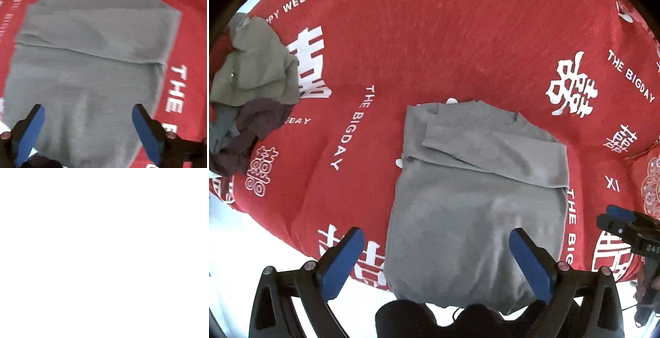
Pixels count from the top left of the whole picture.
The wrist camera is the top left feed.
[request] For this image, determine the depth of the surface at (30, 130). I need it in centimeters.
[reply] 8.5
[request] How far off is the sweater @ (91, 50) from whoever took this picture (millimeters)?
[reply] 321
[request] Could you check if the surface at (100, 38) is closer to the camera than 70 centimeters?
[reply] yes
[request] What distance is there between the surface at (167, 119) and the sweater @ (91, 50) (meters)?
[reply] 0.230
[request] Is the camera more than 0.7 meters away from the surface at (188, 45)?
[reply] no
